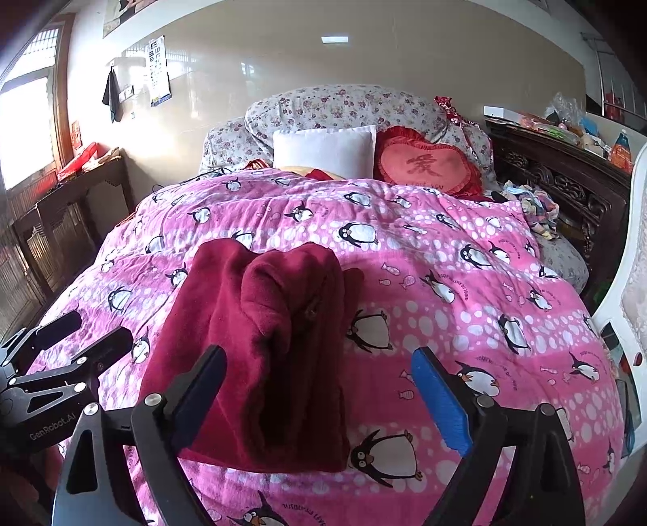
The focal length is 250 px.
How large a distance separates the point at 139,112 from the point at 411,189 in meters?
1.82

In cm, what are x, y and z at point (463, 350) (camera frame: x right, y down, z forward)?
(15.1, 7.5, 22.2)

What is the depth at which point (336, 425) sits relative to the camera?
14.1 cm

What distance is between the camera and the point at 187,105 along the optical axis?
3.555 ft

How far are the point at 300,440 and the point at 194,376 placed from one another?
95 mm

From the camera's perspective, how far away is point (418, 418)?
17.1 centimetres

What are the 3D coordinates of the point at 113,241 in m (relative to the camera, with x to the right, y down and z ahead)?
(-0.510, -0.092, 0.456)

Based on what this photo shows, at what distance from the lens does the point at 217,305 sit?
22.3 cm

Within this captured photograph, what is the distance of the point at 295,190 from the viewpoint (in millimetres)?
537

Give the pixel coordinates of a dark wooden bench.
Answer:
(68,202)

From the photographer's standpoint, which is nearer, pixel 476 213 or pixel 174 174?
pixel 476 213

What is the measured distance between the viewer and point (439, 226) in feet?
1.29

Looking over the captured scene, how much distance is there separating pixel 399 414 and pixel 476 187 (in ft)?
2.78

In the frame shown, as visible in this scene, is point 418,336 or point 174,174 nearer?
point 418,336

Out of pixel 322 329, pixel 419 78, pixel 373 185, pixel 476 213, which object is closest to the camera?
pixel 322 329

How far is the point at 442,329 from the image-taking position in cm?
24.2

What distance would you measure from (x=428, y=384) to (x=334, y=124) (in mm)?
1016

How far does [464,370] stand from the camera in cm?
20.0
